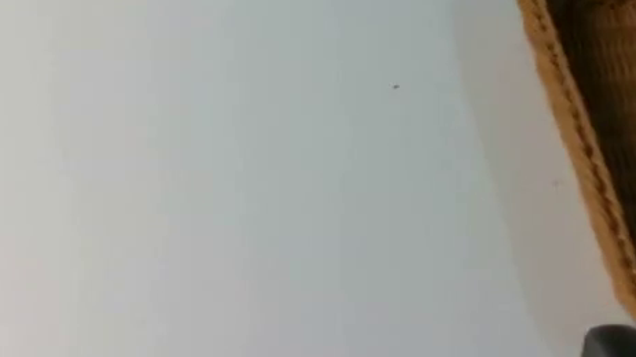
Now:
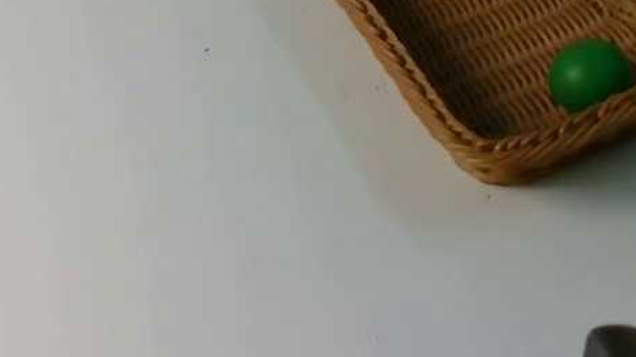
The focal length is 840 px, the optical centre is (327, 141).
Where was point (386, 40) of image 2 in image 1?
[591, 158]
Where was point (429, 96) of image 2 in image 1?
[620, 236]
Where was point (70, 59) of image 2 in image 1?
[266, 55]
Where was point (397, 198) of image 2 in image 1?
[548, 312]
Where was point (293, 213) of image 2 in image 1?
[442, 291]
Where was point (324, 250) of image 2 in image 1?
[464, 342]
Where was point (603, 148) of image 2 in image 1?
out of view
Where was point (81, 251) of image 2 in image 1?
[235, 261]
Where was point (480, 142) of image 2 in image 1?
out of view
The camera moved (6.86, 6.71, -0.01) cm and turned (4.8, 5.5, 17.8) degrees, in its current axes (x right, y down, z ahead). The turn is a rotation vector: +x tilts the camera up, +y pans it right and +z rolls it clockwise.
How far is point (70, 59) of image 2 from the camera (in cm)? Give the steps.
Match in image 1: (266, 55)
Lens distortion: small
Corrected for the turn = (266, 55) rotated by (-4.8, -5.5, -17.8) degrees = (173, 159)
Shift in x = 173 - 70 = 103 px
Pixels from centre = 173 - 327 = -154 px
Depth = (focal length · move right - pixels from centre · move ahead) / shift = (840 · 6.86 - (-154) · (-0.01)) / 103 = (5762.4 - 1.54) / 103 = 5760.86 / 103 = 55.9 cm
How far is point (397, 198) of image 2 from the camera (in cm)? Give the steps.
Match in image 1: (548, 312)
Lens distortion: small
Corrected for the turn = (548, 312) rotated by (-4.8, -5.5, -17.8) degrees = (520, 317)
Shift in x = 520 - 397 = 123 px
Pixels from centre = 520 - 327 = 193 px
Depth = (focal length · move right - pixels from centre · move ahead) / shift = (840 · 6.86 - 193 · (-0.01)) / 123 = (5762.4 - (-1.93)) / 123 = 5764.33 / 123 = 46.9 cm
